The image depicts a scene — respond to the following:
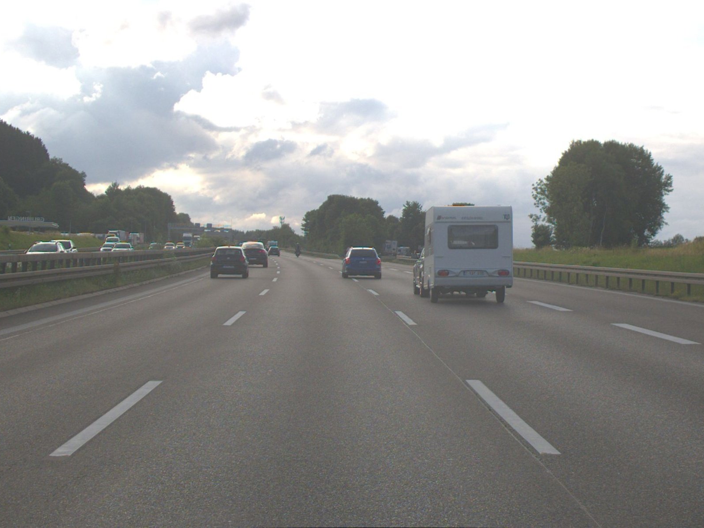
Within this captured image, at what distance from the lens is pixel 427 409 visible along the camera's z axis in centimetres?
1385

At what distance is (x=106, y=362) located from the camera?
1891cm

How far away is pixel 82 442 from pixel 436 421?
3.08m

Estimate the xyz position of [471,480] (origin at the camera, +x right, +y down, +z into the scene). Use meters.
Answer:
(0.78, 1.39, 9.76)

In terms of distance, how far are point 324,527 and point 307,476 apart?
1666 mm

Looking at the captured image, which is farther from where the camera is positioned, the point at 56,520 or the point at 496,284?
the point at 496,284

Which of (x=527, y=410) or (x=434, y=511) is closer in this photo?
(x=434, y=511)

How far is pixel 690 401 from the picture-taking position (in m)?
14.6

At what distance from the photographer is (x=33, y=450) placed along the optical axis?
435 inches

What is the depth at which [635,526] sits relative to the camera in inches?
320

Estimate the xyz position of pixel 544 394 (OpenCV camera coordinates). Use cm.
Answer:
(194, 130, 1519)

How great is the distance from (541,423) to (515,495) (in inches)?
141

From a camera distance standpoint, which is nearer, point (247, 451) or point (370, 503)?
point (370, 503)

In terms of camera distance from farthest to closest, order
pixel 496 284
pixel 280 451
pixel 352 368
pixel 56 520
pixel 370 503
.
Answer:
pixel 496 284 → pixel 352 368 → pixel 280 451 → pixel 370 503 → pixel 56 520

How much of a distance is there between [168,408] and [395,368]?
5.02m

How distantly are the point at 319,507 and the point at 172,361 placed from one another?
10682mm

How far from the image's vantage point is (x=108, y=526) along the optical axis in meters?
8.08

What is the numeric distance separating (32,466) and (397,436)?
3046 mm

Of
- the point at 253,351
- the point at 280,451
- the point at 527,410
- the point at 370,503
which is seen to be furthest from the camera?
the point at 253,351

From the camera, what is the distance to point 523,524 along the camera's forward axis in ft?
26.6

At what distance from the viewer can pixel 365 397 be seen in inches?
582

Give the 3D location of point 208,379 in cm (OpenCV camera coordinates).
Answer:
(-158, 126, 1665)

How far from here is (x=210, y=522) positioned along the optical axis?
8.18 metres
